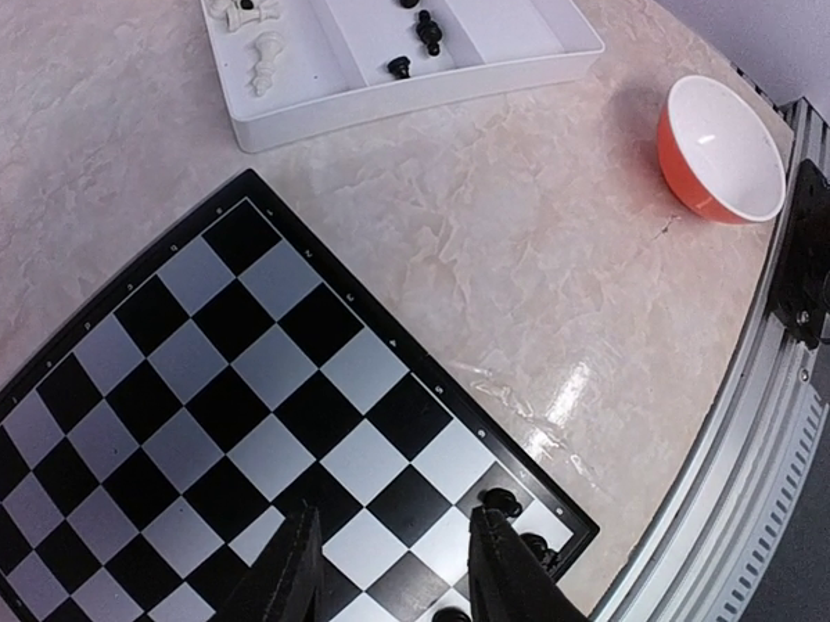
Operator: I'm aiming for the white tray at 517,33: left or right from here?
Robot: right
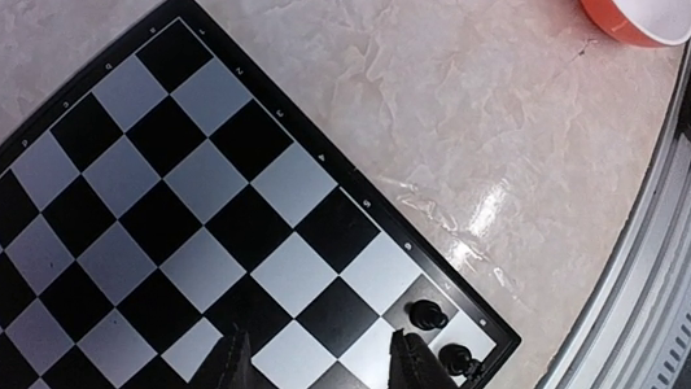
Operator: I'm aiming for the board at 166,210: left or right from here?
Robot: left
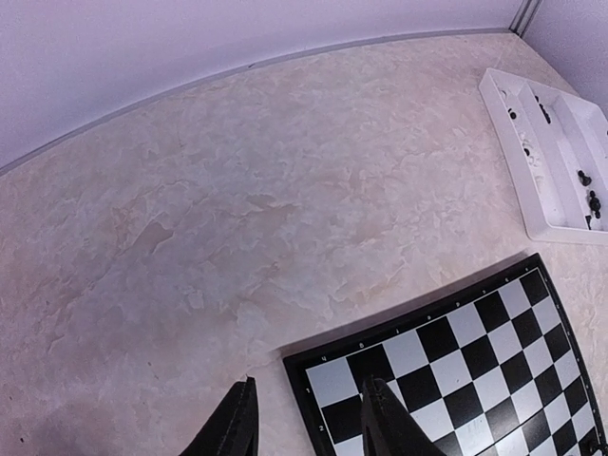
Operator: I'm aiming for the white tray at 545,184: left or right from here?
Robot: right
